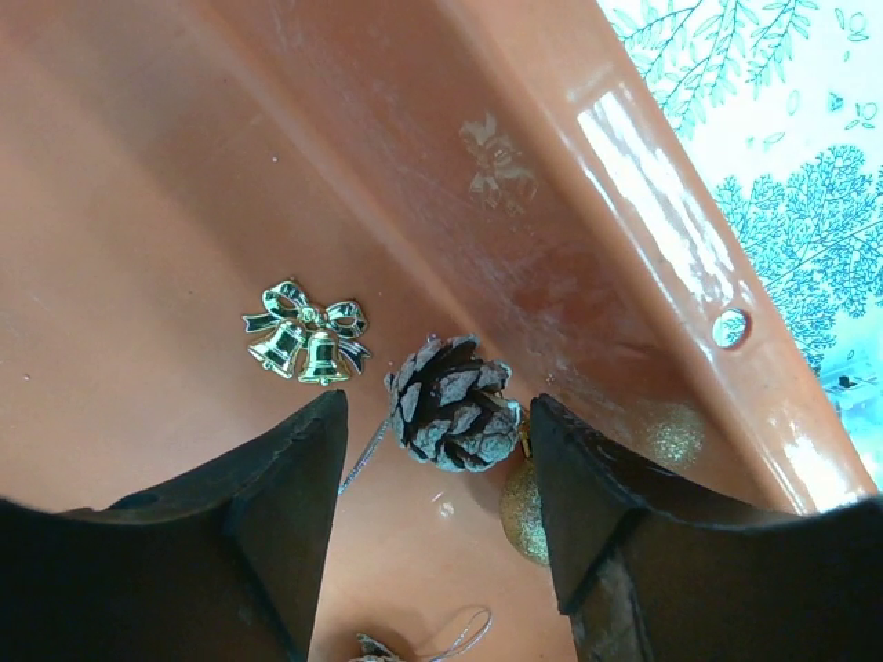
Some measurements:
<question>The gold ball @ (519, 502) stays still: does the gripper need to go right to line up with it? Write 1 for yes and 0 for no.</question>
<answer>1</answer>
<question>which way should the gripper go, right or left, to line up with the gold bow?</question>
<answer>left</answer>
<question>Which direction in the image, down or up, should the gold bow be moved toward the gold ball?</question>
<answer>down</answer>
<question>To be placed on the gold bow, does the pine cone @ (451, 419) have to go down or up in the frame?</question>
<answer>up</answer>
